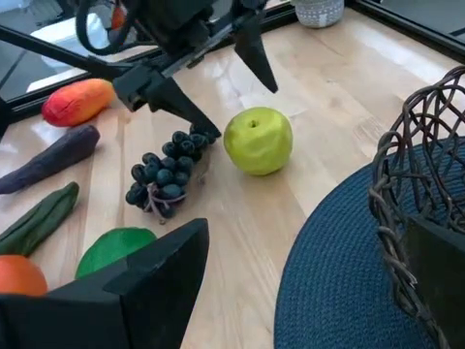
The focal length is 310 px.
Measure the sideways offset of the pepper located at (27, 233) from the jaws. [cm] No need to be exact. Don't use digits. twenty-nine centimetres left
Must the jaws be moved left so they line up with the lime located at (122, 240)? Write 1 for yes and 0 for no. 1
